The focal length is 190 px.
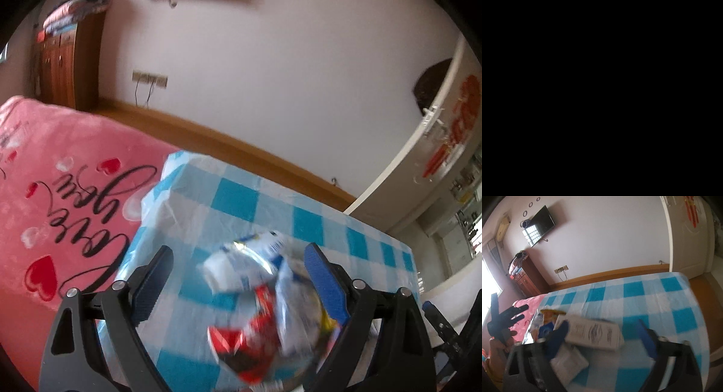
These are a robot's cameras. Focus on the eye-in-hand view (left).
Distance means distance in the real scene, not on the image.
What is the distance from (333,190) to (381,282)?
4.403 feet

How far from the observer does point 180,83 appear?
42.34 inches

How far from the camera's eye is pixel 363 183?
4.280 feet

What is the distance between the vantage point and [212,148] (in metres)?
1.292

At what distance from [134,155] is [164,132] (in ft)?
3.329

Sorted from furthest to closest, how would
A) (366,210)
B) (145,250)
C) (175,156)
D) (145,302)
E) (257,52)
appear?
(366,210) → (257,52) → (175,156) → (145,250) → (145,302)

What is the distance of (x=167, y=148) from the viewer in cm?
41.9

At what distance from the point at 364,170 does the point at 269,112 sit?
87.6 cm

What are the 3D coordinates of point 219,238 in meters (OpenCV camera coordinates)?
(-0.022, 0.045, 0.198)

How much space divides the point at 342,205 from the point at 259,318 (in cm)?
157.4

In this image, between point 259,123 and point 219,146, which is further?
point 219,146

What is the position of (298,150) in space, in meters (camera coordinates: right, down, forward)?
(0.429, -0.339, 1.268)

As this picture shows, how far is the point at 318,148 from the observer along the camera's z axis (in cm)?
120.6

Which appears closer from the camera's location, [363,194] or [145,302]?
[145,302]

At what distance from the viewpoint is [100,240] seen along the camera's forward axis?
0.234 m

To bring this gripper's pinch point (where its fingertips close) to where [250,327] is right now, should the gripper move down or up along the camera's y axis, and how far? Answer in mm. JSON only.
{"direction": "down", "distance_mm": 71}

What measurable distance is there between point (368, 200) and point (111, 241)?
1.194 meters

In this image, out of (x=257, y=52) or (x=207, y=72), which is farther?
(x=207, y=72)

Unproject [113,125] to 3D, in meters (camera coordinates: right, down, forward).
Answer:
(-0.351, -0.201, 0.403)

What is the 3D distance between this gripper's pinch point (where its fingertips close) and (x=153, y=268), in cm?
6.5

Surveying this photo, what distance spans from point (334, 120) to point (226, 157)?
79.7cm

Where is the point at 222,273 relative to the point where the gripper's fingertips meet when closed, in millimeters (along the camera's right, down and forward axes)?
(-14, 33, 25)

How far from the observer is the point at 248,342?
11.5 centimetres

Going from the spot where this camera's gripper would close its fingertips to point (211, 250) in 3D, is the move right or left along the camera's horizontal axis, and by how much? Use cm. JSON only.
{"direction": "left", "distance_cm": 2.9}

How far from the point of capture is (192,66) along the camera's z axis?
0.978 meters

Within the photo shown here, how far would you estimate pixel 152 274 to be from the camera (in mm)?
78

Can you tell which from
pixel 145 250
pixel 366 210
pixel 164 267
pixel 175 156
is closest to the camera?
pixel 164 267
